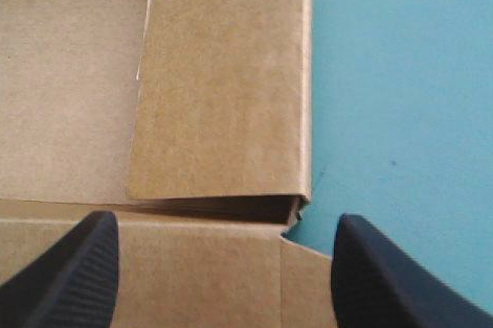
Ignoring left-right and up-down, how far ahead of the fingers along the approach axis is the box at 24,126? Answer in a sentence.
The fingertips would draw level with the box at 24,126 after a forward move of 18.7 centimeters.

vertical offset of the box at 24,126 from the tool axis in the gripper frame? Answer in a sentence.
The gripper's vertical error to the box at 24,126, expressed in its own frame, is 4.5 centimeters down.

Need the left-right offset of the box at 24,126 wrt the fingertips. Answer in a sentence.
The sideways correction needed to align the end effector with the box at 24,126 is 12.0 centimeters left.

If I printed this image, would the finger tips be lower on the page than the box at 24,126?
Yes.

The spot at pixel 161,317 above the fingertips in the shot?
No.

